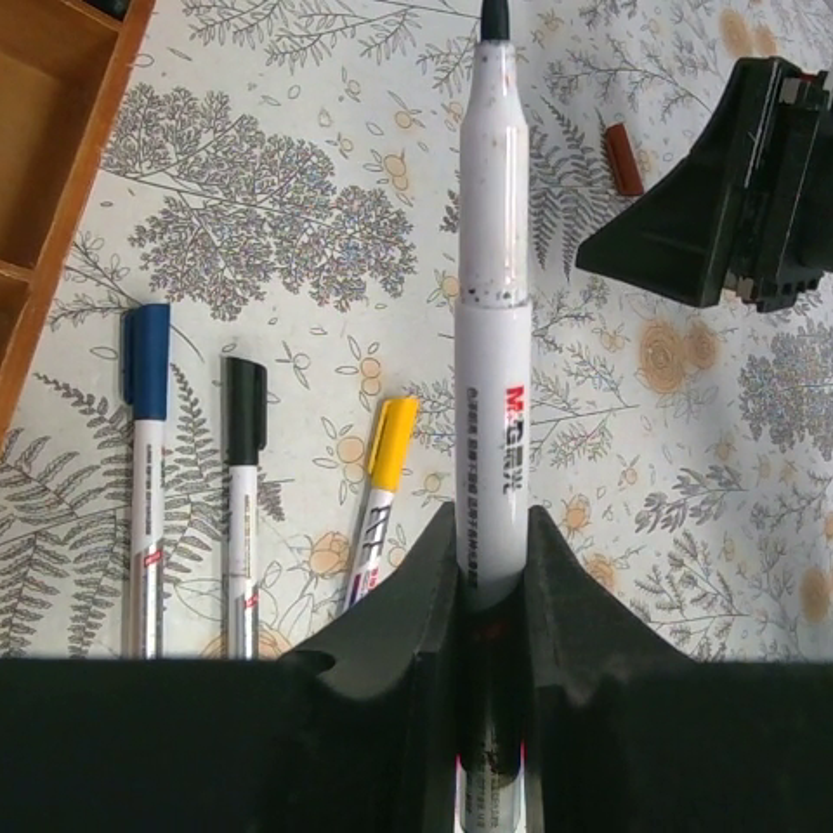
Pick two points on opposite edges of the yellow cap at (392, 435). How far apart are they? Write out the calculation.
True size: about 4.0 cm
Opposite edges: (379, 488), (402, 397)
Size in pixels = sqrt((402 - 379)^2 + (488 - 397)^2) = 94 px
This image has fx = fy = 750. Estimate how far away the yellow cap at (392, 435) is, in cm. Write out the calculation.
Distance = focal length * true size / size in pixels = 750 * 4.0 / 94 = 31.9 cm
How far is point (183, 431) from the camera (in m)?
0.27
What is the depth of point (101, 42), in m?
0.23
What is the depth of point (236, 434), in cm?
27.5
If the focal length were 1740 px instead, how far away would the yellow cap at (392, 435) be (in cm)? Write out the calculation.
Distance = focal length * true size / size in pixels = 1740 * 4.0 / 94 = 74.0 cm
